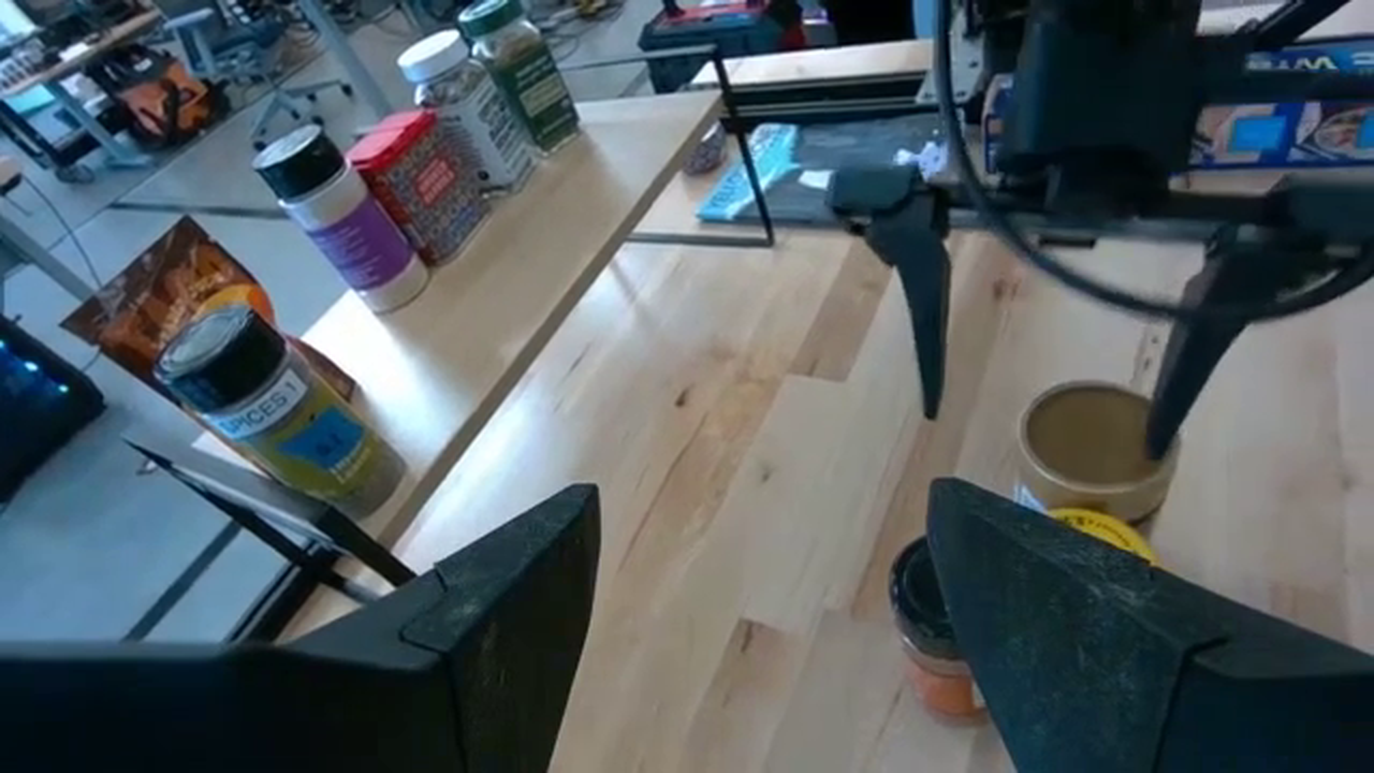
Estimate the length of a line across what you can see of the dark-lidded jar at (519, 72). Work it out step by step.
Actual size: about 4.6 cm
Edges: (498, 87), (550, 52)
Size in the image = sqrt((550 - 498)^2 + (87 - 52)^2) = 63 px
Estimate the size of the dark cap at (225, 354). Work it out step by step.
Actual size: about 4.2 cm
Edges: (183, 402), (258, 317)
Size in the image = sqrt((258 - 183)^2 + (402 - 317)^2) = 113 px
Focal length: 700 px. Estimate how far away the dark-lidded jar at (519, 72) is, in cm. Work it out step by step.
Depth = focal length * actual size / size in the image = 700 * 4.6 / 63 = 51.1 cm
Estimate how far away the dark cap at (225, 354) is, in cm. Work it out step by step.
Depth = focal length * actual size / size in the image = 700 * 4.2 / 113 = 26.0 cm
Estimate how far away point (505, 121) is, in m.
0.49
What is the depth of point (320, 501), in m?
0.31
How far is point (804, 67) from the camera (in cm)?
79.4
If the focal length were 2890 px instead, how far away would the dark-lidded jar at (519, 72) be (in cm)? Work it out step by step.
Depth = focal length * actual size / size in the image = 2890 * 4.6 / 63 = 211.0 cm
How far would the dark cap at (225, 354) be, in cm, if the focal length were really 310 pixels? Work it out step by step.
Depth = focal length * actual size / size in the image = 310 * 4.2 / 113 = 11.5 cm
